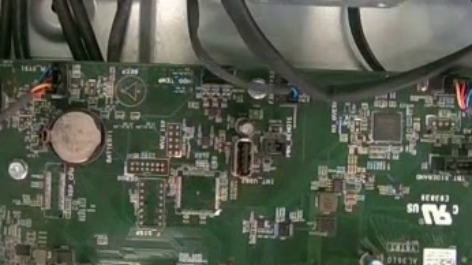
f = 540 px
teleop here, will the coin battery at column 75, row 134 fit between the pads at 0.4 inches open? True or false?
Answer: False
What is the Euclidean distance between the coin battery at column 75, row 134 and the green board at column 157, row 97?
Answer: 1.4 inches
